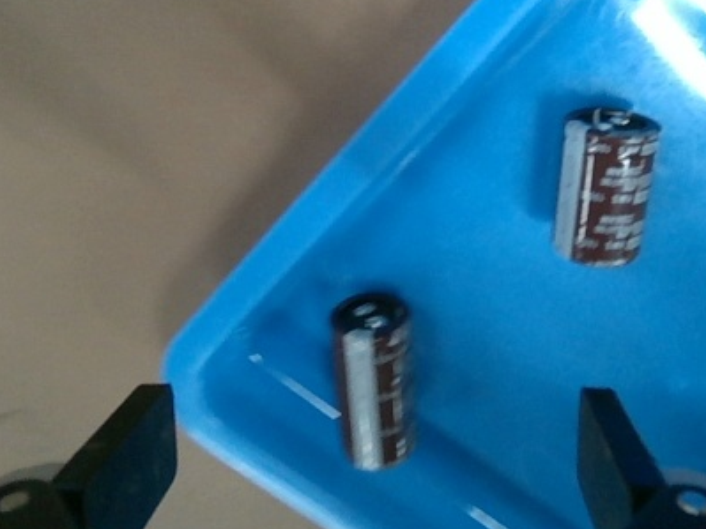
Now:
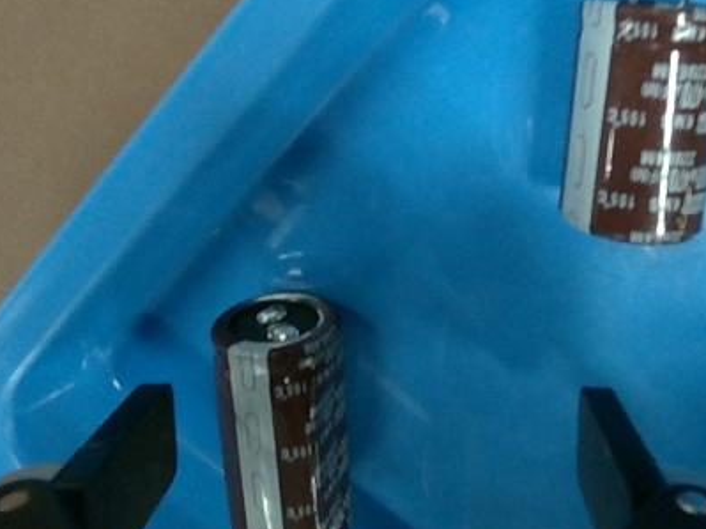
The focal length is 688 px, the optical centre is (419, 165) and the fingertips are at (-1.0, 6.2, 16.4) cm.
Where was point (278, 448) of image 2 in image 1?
[376, 394]
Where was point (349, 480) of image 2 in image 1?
[414, 411]
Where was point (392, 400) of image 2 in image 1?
[441, 359]
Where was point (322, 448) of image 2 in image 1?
[402, 393]
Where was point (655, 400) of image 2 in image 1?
[611, 356]
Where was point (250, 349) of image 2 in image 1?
[360, 335]
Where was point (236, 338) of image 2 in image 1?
[349, 327]
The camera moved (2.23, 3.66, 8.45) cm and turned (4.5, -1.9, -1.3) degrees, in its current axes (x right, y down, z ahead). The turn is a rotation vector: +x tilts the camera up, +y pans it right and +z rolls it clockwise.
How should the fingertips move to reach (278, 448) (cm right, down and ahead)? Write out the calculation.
Match in image 1: (376, 394)
Lens distortion: small
Corrected for the turn = (376, 394) rotated by (-4.5, 1.9, 1.3) degrees = (392, 454)
Disparity in x = 392 - 278 = 114 px
Pixels from centre = 392 - 419 = -27 px
Depth = (focal length * move right - pixels from centre * move ahead) / disparity = (688 * 2.23 - (-27) * 8.45) / 114 = (1534.24 - (-228.15)) / 114 = 1762.39 / 114 = 15.5 cm
Right of the camera = (x - centre x) * depth / focal length = (278 - 419) * 15.5 / 688 = -3.2 cm
Down from the camera = (y - centre y) * depth / focal length = (448 - 165) * 15.5 / 688 = 6.4 cm
Offset = (right, down, depth) - fingertips = (-3.2, 6.4, 15.5) - (-1.0, 6.2, 16.4) = (-2.2, 0.2, -0.9) cm
Would the fingertips close on that exact spot? maybe
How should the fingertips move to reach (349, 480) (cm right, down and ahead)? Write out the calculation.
Match in image 1: (414, 411)
Lens distortion: small
Corrected for the turn = (414, 411) rotated by (-4.5, 1.9, 1.3) degrees = (431, 474)
Disparity in x = 431 - 349 = 82 px
Pixels from centre = 431 - 419 = 12 px
Depth = (focal length * move right - pixels from centre * move ahead) / disparity = (688 * 2.23 - 12 * 8.45) / 82 = (1534.24 - 101.4) / 82 = 1432.84 / 82 = 17.5 cm
Right of the camera = (x - centre x) * depth / focal length = (349 - 419) * 17.5 / 688 = -1.8 cm
Down from the camera = (y - centre y) * depth / focal length = (480 - 165) * 17.5 / 688 = 8.0 cm
Offset = (right, down, depth) - fingertips = (-1.8, 8.0, 17.5) - (-1.0, 6.2, 16.4) = (-0.8, 1.8, 1.1) cm
Would the fingertips close on that exact spot? no
